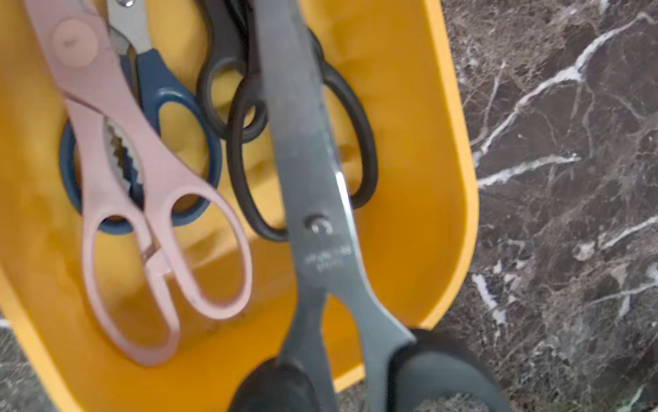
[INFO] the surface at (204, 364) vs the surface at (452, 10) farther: the surface at (452, 10)
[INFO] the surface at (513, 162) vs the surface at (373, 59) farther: the surface at (513, 162)
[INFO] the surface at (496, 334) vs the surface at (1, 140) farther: the surface at (496, 334)
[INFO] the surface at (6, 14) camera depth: 14.8 cm
